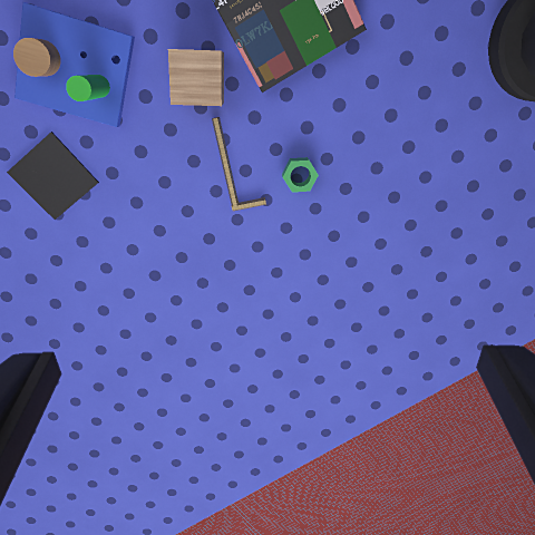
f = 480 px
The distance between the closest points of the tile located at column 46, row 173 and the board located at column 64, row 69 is 1.9 cm.
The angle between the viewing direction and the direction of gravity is 23 degrees.
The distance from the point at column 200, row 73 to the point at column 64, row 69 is 10.8 cm.
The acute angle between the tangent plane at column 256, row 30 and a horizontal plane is 0 degrees.
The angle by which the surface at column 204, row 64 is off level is 0 degrees.
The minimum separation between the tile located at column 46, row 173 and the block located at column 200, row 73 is 9.5 cm.
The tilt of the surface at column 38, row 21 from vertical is 90 degrees.
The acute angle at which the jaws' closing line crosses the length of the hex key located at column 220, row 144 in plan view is 80 degrees.
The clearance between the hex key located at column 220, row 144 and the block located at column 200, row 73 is 1.1 cm.
